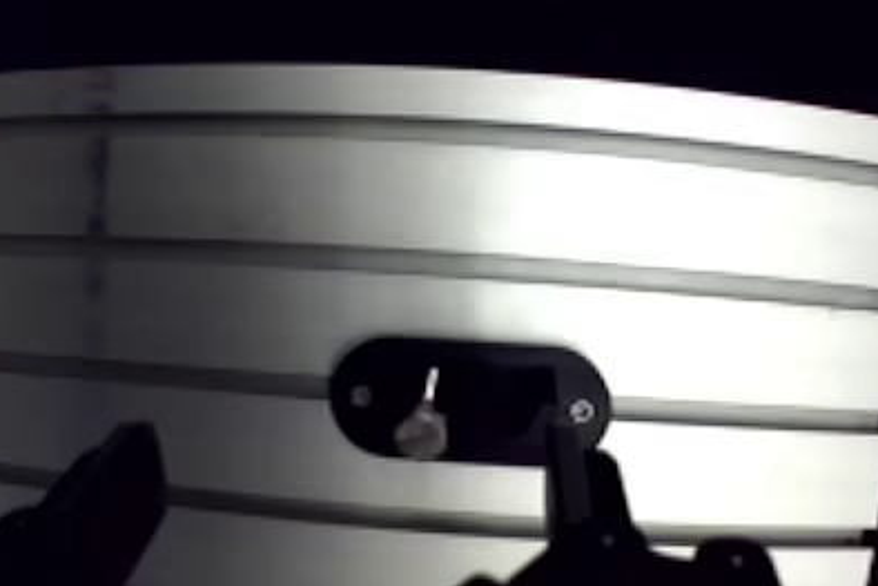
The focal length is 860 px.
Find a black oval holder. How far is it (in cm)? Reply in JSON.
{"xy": [513, 386], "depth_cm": 29.6}
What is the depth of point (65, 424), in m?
0.324
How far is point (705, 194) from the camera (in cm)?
31.3
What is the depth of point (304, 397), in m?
0.326
